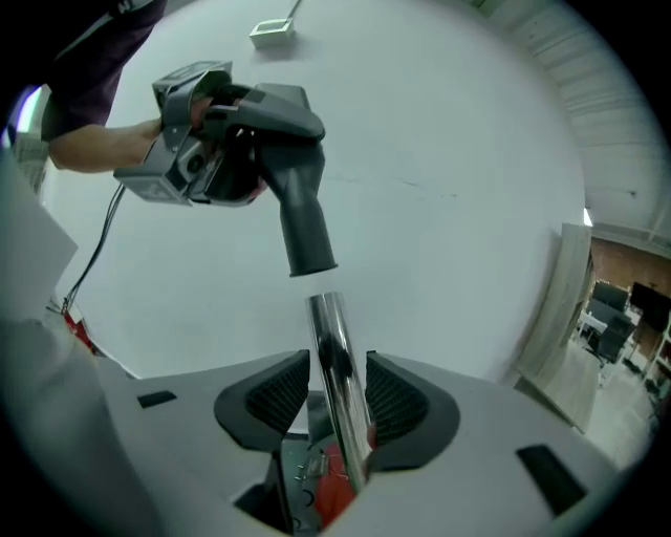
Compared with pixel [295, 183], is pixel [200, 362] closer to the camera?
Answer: no
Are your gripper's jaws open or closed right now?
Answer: Partly open
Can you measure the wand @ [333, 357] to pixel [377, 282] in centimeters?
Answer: about 19.8 cm
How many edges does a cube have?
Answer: Twelve edges
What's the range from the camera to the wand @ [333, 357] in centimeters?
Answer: about 9.9 cm
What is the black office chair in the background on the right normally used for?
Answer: Sitting at a desk
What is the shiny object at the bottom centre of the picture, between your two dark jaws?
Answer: It is a shiny metal tube.
